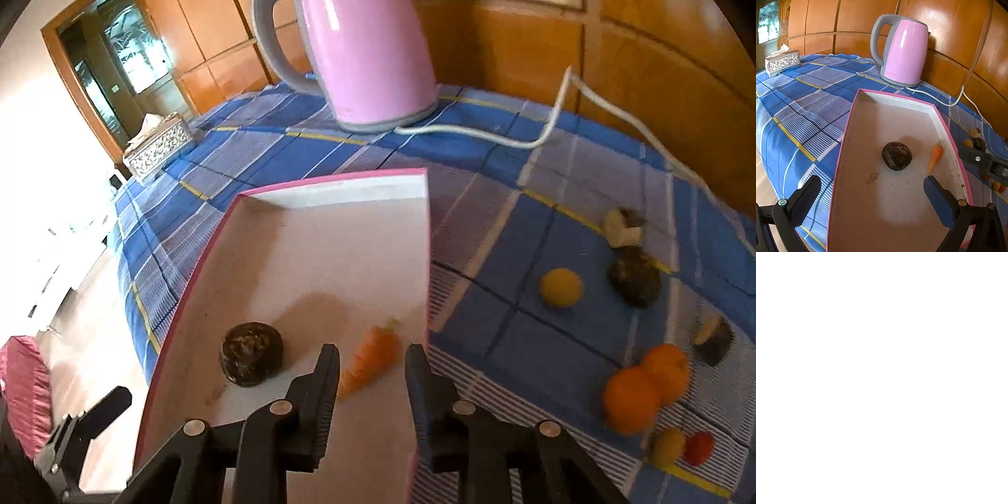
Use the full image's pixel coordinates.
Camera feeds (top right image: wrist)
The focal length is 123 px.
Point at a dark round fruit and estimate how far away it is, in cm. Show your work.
Location: (896, 155)
Edges: (886, 144), (906, 166)
Size in pixels = √((906 − 886)² + (166 − 144)²) = 30 px
True size ≈ 4.1 cm
Distance = focal length × true size ÷ size in pixels = 123 × 4.1 ÷ 30 = 16.8 cm
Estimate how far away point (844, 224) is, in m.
0.113
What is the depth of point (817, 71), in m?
0.401
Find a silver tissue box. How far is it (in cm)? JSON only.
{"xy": [782, 62], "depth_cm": 35.3}
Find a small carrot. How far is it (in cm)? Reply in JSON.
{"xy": [935, 155], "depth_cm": 18.3}
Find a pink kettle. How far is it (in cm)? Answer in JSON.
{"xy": [901, 54], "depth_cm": 29.7}
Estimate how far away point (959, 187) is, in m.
0.150
